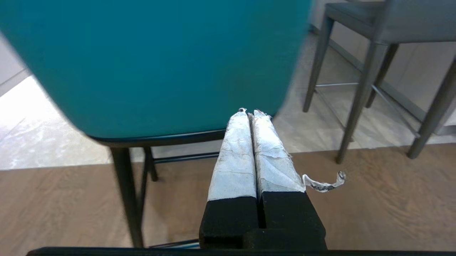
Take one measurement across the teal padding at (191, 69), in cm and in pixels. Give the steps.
True size: about 32.5 cm
Opposite edges: (30, 69), (293, 69)
Size in the image = 293 - 30 = 263 px
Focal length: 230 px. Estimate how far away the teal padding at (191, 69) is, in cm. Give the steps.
Distance from the camera = focal length * true size / size in the image = 230 * 32.5 / 263 = 28.4 cm
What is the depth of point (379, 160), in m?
1.060
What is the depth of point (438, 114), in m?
0.915
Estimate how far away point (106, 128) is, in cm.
33.2
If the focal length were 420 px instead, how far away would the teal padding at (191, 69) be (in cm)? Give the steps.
Distance from the camera = focal length * true size / size in the image = 420 * 32.5 / 263 = 51.9 cm
